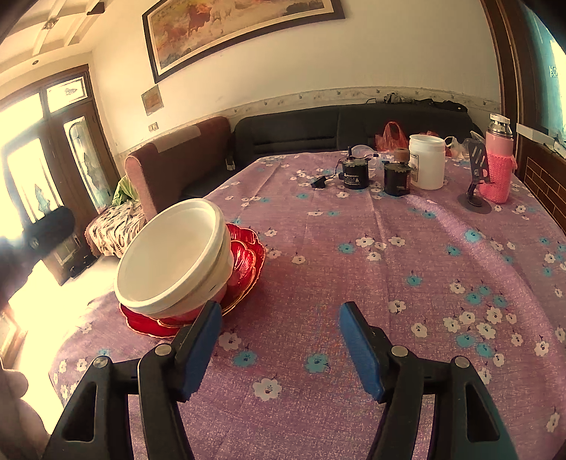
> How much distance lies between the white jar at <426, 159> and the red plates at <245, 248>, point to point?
Roughly 15.3 inches
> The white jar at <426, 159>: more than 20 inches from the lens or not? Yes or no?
No
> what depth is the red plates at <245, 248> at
Roughly 11.5 inches
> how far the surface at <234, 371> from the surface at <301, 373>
Roughly 2.5 inches
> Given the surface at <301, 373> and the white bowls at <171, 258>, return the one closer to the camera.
The surface at <301, 373>
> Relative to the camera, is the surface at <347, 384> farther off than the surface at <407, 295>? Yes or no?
No
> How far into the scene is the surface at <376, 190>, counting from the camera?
Roughly 17.7 inches
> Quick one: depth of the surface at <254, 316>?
Roughly 9.6 inches
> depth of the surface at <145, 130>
Roughly 86.2 inches
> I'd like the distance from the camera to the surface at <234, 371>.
Roughly 7.3 inches
